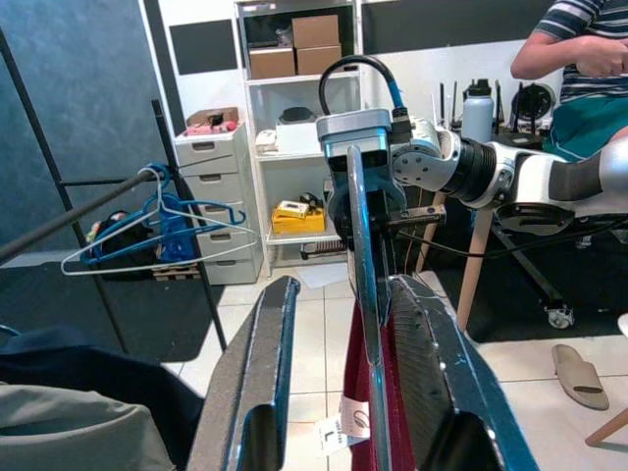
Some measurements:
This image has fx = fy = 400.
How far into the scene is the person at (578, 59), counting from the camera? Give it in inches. 37.0
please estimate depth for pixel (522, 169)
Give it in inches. 15.3
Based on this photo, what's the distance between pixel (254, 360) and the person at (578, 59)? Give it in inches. 45.6
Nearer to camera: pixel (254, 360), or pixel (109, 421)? pixel (254, 360)
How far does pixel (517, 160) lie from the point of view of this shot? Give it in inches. 15.5
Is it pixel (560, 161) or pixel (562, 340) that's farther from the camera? pixel (562, 340)
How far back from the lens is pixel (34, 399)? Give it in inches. 14.9
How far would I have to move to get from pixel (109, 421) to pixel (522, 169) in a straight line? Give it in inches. 19.0
